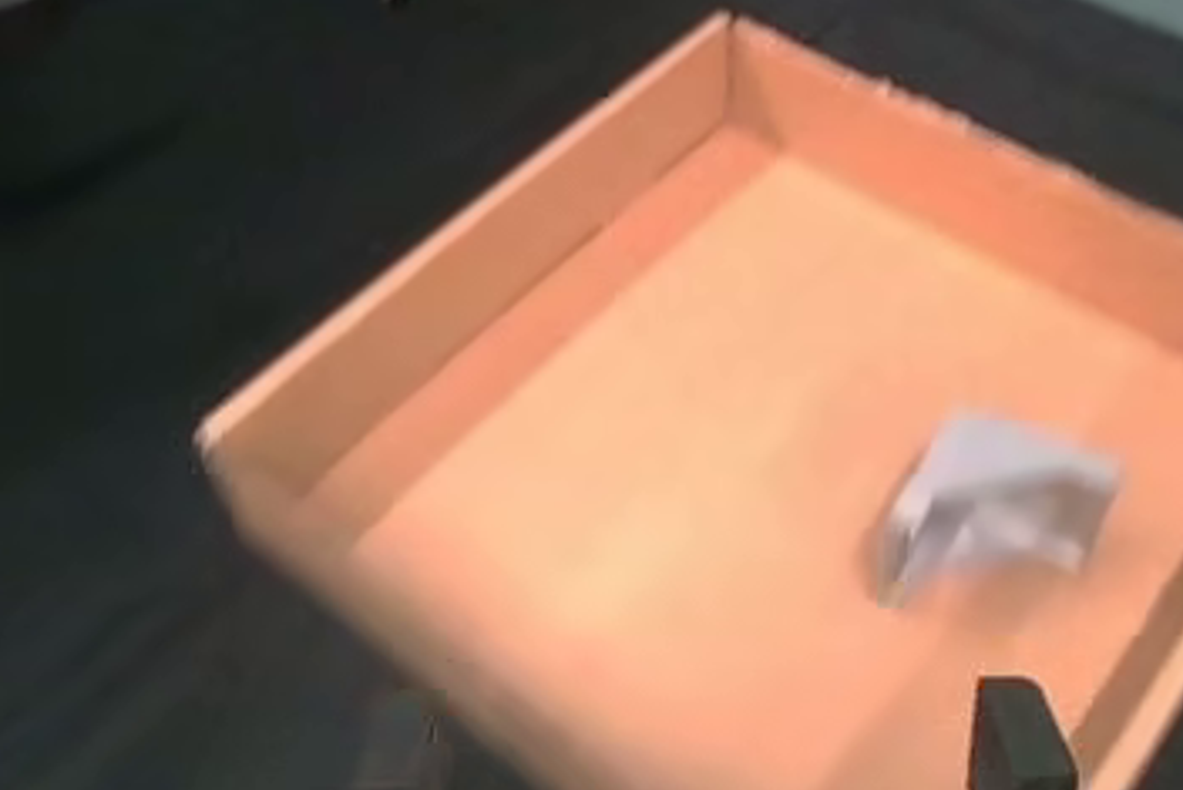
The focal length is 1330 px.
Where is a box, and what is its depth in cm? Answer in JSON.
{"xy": [445, 334], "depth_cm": 35.7}
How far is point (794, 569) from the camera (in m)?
0.317
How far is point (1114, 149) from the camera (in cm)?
41.8
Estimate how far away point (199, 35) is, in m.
0.470
